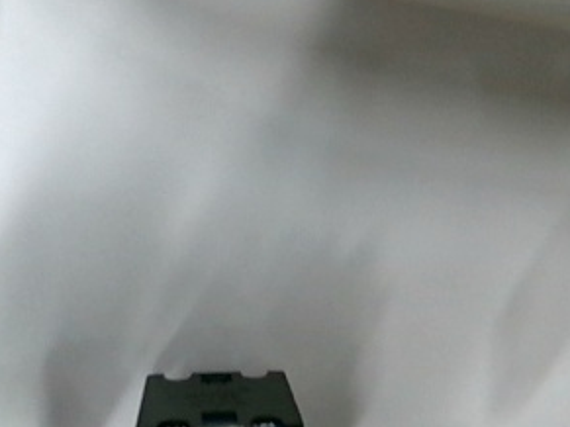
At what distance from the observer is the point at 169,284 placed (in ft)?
0.552

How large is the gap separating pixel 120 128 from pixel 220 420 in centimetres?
6.3

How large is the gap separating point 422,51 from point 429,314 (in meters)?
0.061

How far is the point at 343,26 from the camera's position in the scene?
0.510ft

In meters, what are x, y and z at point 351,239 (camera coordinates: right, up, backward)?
(0.015, -0.006, -0.172)

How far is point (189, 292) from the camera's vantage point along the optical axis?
169 millimetres

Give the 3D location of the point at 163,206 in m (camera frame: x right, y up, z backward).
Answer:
(-0.026, 0.002, -0.165)

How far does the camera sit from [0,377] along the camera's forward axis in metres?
0.165

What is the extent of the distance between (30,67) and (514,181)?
10.7 centimetres

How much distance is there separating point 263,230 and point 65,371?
0.053 m

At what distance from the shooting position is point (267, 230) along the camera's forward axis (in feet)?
0.554

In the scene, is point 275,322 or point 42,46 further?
point 275,322

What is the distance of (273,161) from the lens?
0.544ft

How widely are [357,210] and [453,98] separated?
32 millimetres

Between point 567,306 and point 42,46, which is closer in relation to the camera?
point 42,46

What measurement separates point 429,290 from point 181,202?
6.1 cm

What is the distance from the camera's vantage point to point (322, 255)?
17.2cm

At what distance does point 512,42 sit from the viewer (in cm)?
15.7

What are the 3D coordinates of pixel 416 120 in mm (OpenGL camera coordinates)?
(29, 21, -166)

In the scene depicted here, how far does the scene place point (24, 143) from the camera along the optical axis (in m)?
0.155

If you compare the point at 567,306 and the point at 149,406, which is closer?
the point at 149,406
